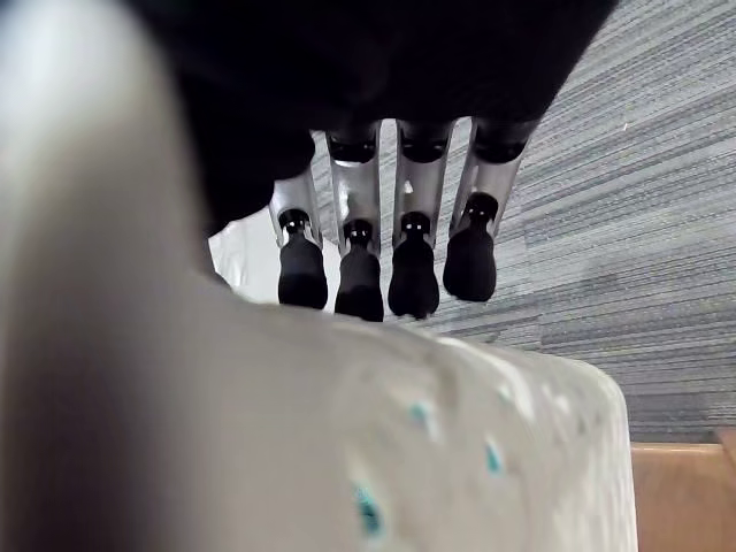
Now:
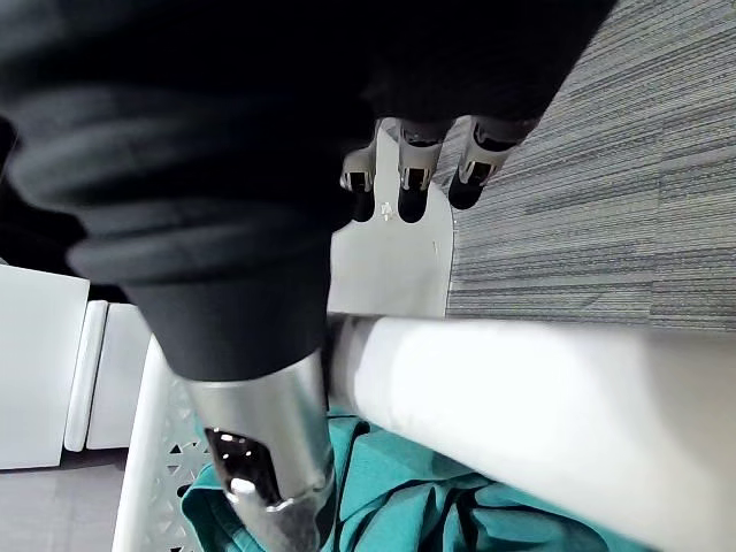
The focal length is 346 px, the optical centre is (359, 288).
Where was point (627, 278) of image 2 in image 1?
[517, 316]
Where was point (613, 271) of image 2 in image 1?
[504, 311]
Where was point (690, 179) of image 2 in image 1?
[547, 225]
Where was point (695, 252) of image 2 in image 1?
[564, 286]
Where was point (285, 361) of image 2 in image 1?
on the gripper
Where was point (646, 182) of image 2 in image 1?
[513, 231]
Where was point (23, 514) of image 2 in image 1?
out of view
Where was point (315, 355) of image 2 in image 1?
on the gripper
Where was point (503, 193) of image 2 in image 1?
hidden
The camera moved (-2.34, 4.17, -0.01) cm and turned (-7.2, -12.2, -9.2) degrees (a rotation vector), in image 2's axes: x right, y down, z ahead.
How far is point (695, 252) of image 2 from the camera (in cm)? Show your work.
Same point in image 1: (564, 286)
Lens distortion: small
Corrected for the turn = (564, 286) rotated by (7.2, 12.2, 9.2) degrees = (681, 284)
Shift in y = 284 - 252 = 32 px
Pixels from centre = 284 - 288 = -4 px
Depth = (focal length · move down - pixels from centre · move ahead) / shift = (346 · 4.17 - (-4) · (-0.01)) / 32 = (1442.82 - 0.04) / 32 = 1442.78 / 32 = 45.1 cm
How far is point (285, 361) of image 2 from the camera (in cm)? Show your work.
Same point in image 1: it moves with the camera, so can't triangulate
Depth by eye ≈ 5.8 cm
